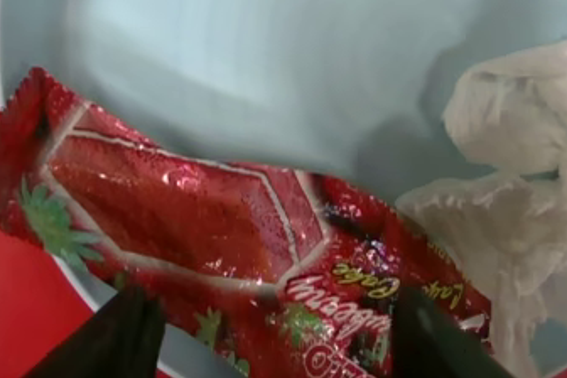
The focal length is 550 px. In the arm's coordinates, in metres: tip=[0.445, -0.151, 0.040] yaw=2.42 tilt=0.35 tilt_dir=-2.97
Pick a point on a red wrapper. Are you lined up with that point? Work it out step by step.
Red wrapper: at (226, 220)
Where the gripper would land: (255, 275)
Gap right in the image: about -0.005 m
Gap up in the image: about 0.012 m
Image right, in the arm's axes = (cos(yaw), sin(yaw)) = (cos(2.42), sin(2.42)) = (-0.751, 0.661)
Image up, in the arm's axes = (-sin(yaw), cos(yaw)) = (-0.661, -0.751)
Move = gap right * image right + gap up * image up = -0.005 * (-0.751, 0.661) + 0.012 * (-0.661, -0.751) = (-0.004, -0.012) m
Goal = tip + move = (0.445, -0.151) + (-0.004, -0.012) = (0.441, -0.163) m
Length of the move = sqrt((-0.004)^2 + (-0.012)^2) = 0.013 m
Lined up (within 0.02 m)? 0.013 < 0.02, so yes
